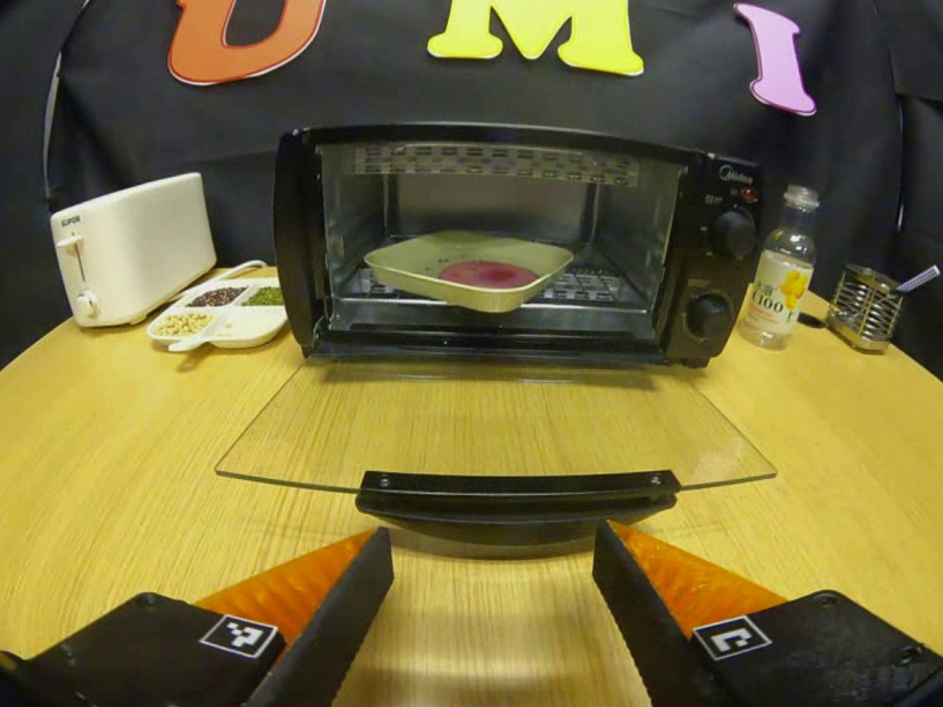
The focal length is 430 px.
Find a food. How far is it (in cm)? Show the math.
Location: (472, 273)
Edge pixels: (439, 274), (537, 274)
Apparent size = 537 − 439 = 98 px
Actual size ≈ 8.1 cm
Distance from the camera = focal length × actual size ÷ apparent size = 430 × 8.1 ÷ 98 = 35.5 cm
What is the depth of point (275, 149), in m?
0.517
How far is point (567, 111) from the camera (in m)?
0.554
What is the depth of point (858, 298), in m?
0.414
